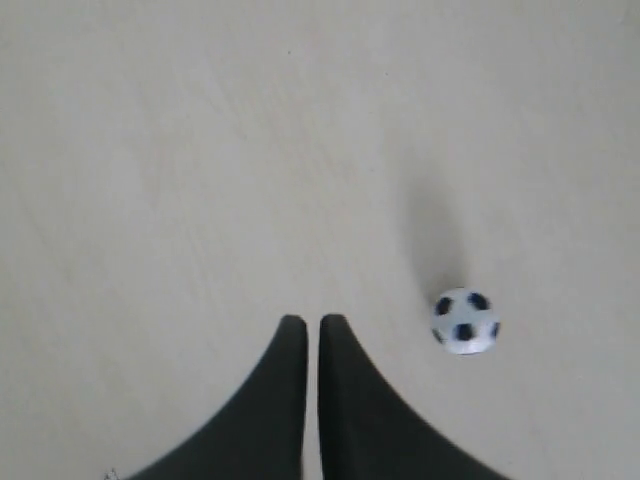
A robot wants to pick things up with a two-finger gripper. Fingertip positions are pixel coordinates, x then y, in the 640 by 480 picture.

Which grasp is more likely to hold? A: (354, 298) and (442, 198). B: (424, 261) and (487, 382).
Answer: B

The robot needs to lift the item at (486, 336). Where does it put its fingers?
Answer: [[433, 363], [489, 277]]

